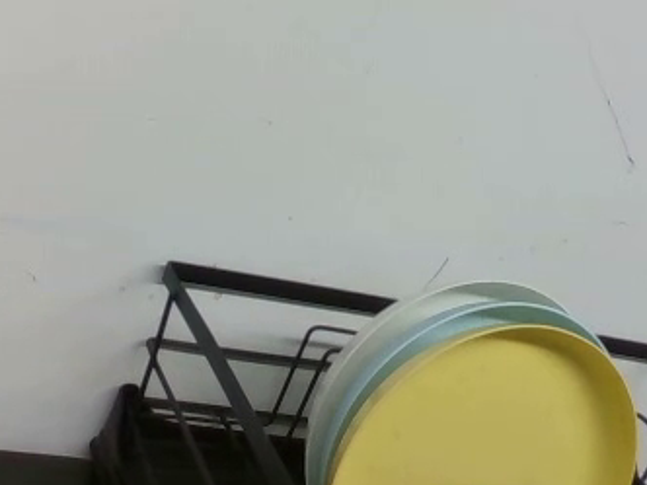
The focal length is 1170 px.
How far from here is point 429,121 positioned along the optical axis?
73.3 cm

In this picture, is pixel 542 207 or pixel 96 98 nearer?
pixel 96 98

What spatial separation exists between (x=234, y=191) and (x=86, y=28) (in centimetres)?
13.5

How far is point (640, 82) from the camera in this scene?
2.534 ft

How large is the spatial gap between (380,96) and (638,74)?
180 millimetres

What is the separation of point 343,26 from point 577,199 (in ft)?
0.71

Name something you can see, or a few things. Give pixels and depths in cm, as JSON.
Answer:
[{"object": "rack", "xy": [283, 287], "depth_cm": 74.6}]

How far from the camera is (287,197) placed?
72.4 cm

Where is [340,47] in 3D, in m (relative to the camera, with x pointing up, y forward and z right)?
(0.115, 0.691, 0.010)

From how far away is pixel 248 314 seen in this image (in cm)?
75.4

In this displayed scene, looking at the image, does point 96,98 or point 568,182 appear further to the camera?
point 568,182

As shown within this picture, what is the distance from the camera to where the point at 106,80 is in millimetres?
654

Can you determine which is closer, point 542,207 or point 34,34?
point 34,34

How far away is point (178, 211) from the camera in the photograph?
70.3 cm

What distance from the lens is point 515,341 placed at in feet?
2.10

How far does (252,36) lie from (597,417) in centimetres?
29.4

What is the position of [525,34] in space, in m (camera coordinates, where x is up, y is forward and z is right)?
(0.130, 0.729, 0.125)

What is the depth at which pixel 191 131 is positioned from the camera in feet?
2.24
